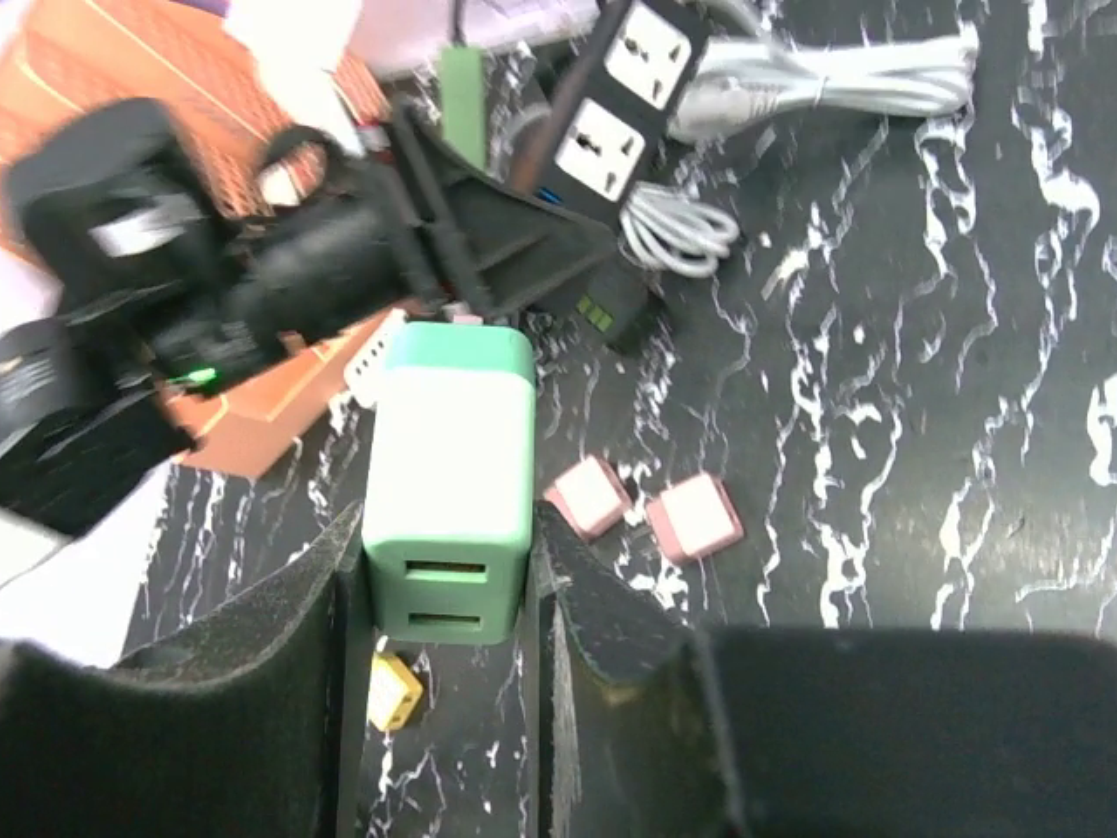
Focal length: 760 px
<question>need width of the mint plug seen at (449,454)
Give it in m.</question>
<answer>0.027 meters</answer>
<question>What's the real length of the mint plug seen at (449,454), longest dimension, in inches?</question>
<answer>2.3 inches</answer>
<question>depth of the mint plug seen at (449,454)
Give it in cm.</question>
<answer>12.4 centimeters</answer>
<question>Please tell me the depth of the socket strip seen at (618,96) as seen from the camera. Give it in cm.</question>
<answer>42.5 centimeters</answer>
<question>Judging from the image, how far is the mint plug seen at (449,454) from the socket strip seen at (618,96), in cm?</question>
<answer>36.5 centimeters</answer>
